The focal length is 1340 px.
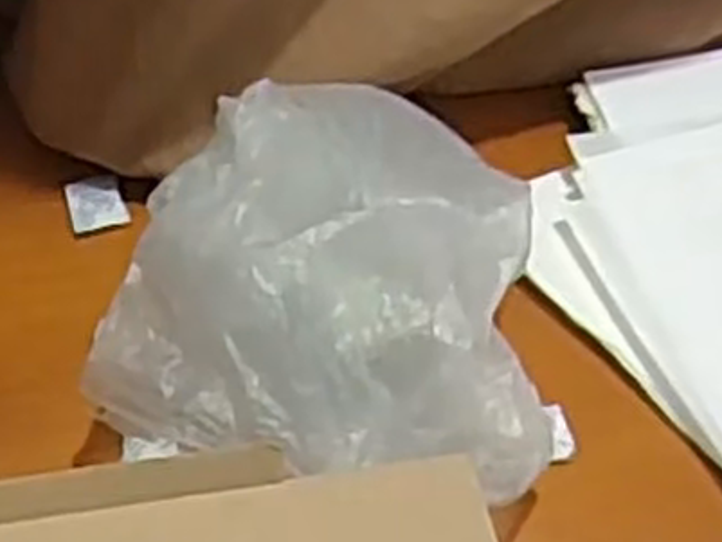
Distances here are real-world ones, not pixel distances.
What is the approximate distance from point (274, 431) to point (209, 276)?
0.229 ft

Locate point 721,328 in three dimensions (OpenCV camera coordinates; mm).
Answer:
(164, 28, 665)

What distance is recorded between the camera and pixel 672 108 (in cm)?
71.9

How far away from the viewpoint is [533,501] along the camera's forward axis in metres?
0.614

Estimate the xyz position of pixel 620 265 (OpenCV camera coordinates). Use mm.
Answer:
(121, -2, 673)

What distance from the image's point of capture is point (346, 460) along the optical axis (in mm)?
523

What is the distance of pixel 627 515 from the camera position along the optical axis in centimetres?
60.8

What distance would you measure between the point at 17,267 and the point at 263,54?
0.162m

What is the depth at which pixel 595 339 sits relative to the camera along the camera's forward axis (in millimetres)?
656

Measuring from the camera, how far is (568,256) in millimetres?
677

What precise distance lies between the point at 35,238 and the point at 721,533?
34.8 centimetres

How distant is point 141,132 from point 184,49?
5.9cm

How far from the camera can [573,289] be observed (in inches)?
26.25

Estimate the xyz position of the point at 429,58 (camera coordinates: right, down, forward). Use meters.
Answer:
(0.031, -0.102, 0.672)

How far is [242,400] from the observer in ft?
1.712

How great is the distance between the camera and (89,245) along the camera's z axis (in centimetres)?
66.5
